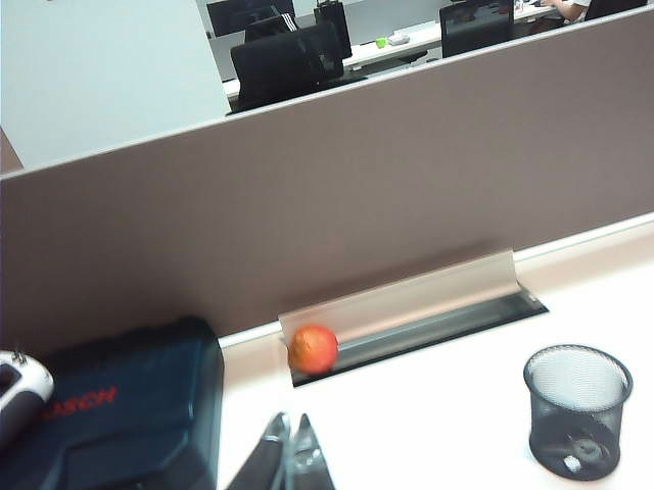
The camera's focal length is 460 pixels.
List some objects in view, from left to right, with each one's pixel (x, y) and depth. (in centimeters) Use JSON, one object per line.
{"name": "white and black tool", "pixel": [26, 385], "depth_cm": 52.0}
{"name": "dark blue tool case", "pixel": [138, 409], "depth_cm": 52.3}
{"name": "black office chair", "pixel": [280, 66], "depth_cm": 140.9}
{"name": "red orange fruit", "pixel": [313, 349], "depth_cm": 63.0}
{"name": "black office chair", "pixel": [466, 26], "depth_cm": 229.6}
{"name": "black mesh pen holder", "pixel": [579, 393], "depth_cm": 46.6}

